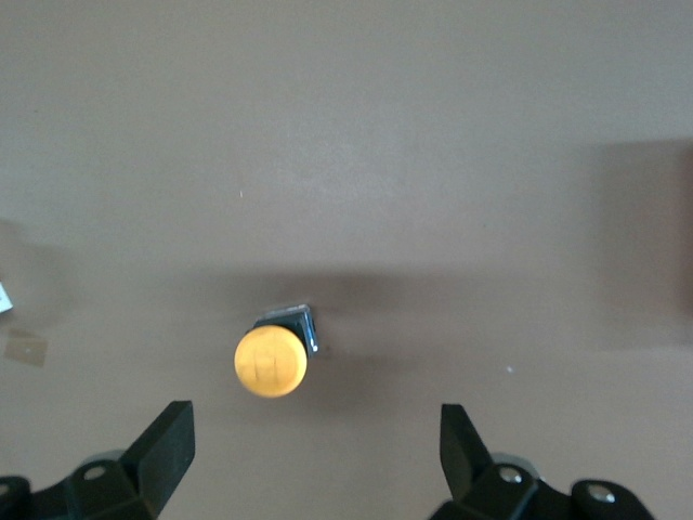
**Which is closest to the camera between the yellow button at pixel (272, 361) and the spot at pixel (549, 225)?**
The yellow button at pixel (272, 361).

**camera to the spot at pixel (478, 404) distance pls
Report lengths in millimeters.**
304 millimeters.

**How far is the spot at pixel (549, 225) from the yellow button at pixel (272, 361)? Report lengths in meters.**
0.210 meters.

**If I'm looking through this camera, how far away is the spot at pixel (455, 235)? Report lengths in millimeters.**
294 millimeters.

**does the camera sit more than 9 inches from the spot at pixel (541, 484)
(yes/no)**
No.

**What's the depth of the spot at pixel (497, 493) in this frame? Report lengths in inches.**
3.9 inches.

